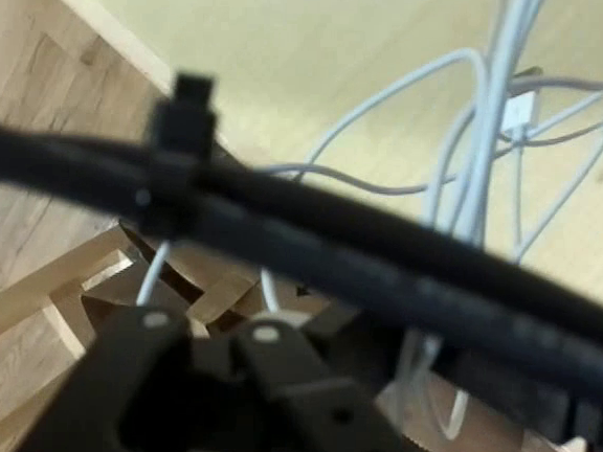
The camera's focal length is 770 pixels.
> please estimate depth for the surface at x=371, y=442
About 9.3 centimetres.
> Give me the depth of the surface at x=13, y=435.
About 80.4 centimetres.
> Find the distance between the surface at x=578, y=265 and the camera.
About 45.4 centimetres.
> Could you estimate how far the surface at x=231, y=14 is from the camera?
About 49.0 centimetres.
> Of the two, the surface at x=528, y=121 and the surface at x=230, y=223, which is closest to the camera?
The surface at x=230, y=223.
